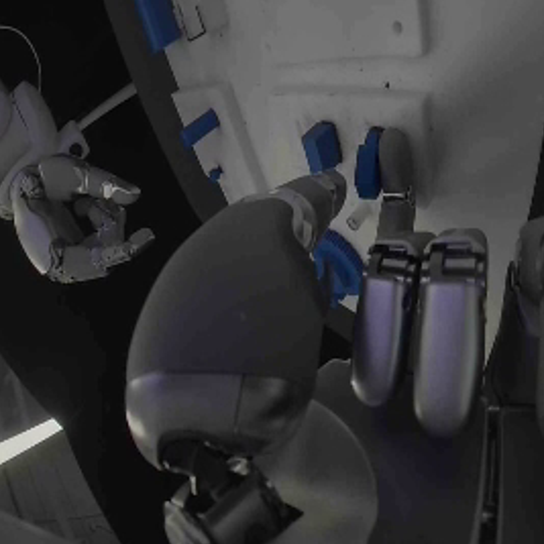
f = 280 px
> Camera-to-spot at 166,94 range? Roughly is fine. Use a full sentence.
The distance between the lens and the spot at 166,94 is 398 millimetres.
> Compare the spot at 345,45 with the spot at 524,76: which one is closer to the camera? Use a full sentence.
Weighing the spot at 345,45 against the spot at 524,76 for camera distance, the nearer is the spot at 524,76.
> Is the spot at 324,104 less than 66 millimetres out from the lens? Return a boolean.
false
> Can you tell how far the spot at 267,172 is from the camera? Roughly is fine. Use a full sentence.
The distance between the lens and the spot at 267,172 is 256 millimetres.
